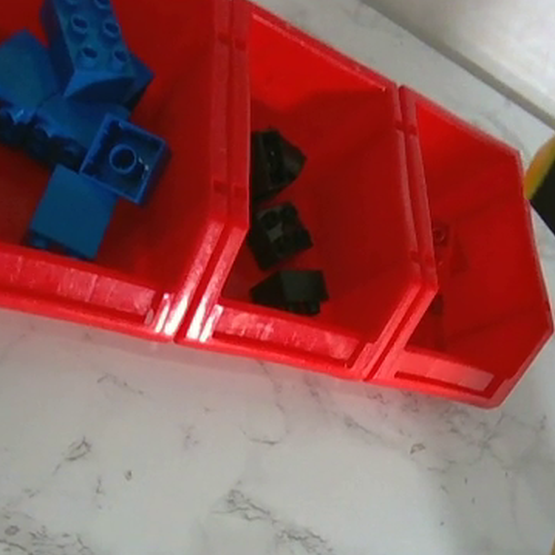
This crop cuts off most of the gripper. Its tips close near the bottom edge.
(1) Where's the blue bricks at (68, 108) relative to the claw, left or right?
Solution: Left.
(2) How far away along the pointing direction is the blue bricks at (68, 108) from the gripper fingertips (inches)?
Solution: Approx. 9.3 inches.
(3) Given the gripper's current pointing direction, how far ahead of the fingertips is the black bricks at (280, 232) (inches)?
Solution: Approx. 11.0 inches.
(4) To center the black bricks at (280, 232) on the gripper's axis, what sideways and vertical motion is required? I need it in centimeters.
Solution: Right: 1.6 centimeters, then down: 4.7 centimeters.
